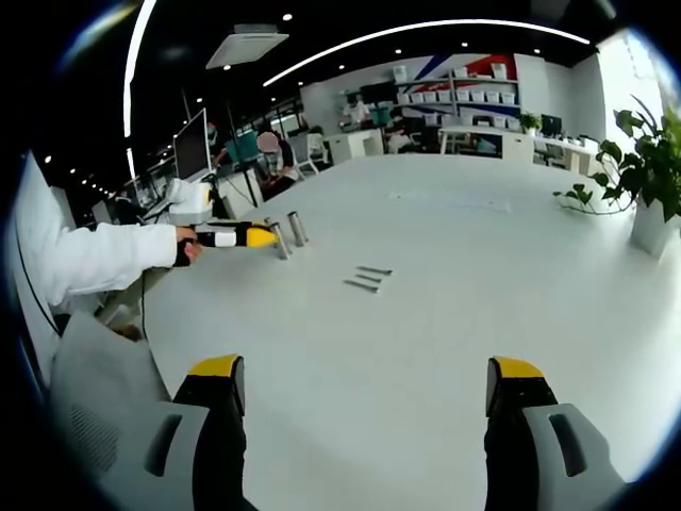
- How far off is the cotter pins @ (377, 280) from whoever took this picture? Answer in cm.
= 29.7
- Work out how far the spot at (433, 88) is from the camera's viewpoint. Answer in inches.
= 143.1
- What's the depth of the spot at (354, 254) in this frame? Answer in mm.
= 356
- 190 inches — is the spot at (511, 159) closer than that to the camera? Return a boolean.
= true
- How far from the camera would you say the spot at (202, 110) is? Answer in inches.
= 20.9
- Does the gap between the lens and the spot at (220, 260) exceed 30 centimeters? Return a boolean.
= true
